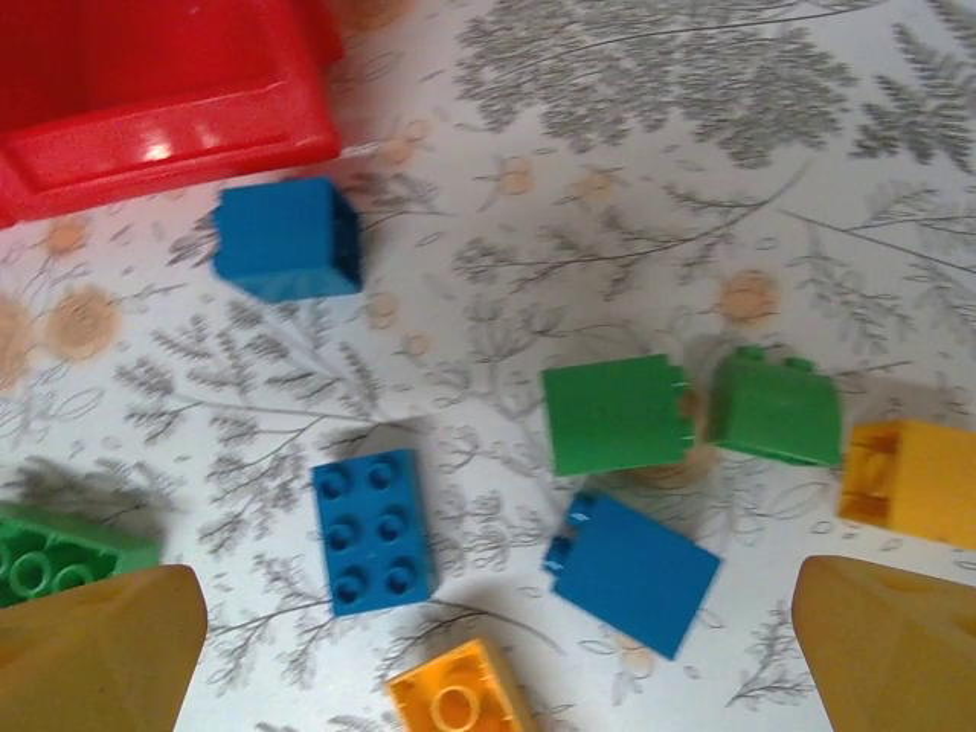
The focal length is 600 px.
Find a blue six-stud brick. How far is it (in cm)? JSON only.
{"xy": [374, 529], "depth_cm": 18.4}
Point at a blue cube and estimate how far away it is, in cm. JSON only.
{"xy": [285, 237], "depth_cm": 19.2}
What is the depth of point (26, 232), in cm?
23.8
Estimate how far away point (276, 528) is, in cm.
21.0
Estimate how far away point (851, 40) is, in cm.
21.5
